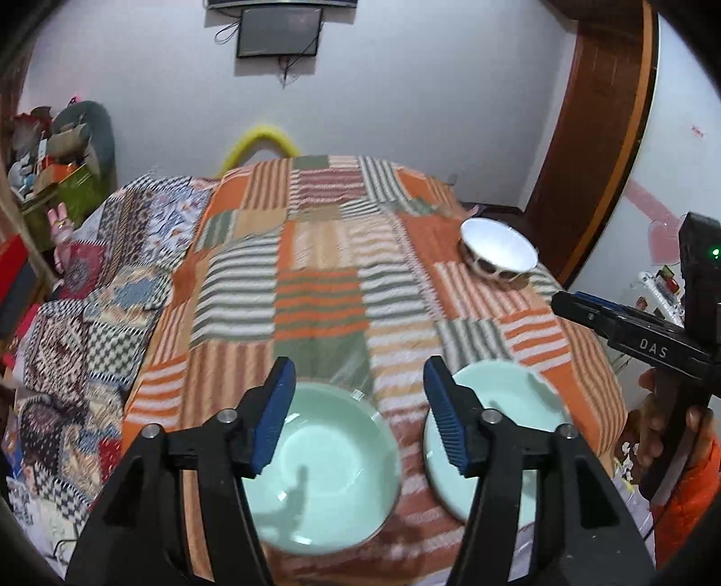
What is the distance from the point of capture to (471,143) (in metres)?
1.62

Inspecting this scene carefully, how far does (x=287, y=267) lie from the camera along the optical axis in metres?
0.40

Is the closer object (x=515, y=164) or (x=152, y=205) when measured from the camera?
(x=152, y=205)

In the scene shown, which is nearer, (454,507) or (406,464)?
(454,507)

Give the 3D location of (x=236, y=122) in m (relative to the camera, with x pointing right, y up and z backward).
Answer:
(-0.656, 0.885, -1.153)

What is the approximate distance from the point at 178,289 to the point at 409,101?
61.23 inches

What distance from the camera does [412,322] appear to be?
332 mm

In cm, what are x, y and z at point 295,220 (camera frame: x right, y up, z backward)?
(-13.8, 14.8, -55.5)

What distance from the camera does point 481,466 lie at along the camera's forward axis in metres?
0.06

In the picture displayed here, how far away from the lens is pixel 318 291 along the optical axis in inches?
14.52

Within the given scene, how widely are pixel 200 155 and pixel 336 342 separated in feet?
4.81

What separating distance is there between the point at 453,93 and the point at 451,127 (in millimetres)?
236

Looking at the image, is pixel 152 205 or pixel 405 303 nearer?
pixel 405 303

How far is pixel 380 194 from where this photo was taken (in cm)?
69.2

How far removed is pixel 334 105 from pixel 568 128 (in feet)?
5.80

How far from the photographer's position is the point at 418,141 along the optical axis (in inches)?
60.49

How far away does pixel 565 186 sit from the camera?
157.9 centimetres

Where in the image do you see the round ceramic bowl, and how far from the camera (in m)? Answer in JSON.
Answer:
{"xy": [498, 250], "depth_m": 0.469}
